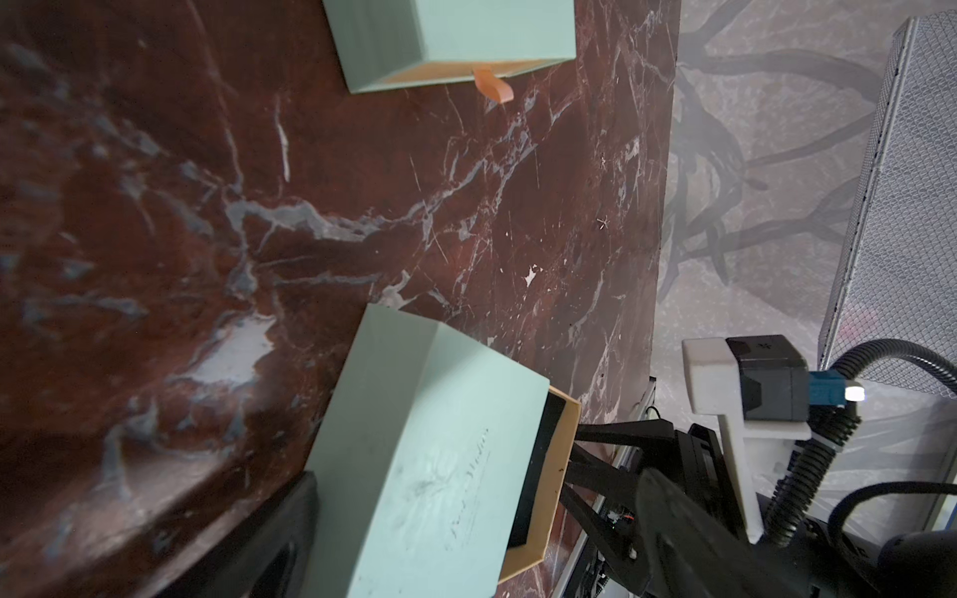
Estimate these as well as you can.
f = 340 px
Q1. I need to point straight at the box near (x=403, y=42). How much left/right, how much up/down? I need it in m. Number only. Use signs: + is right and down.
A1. (-0.018, -0.104)

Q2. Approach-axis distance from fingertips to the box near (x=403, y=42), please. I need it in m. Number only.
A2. 0.039

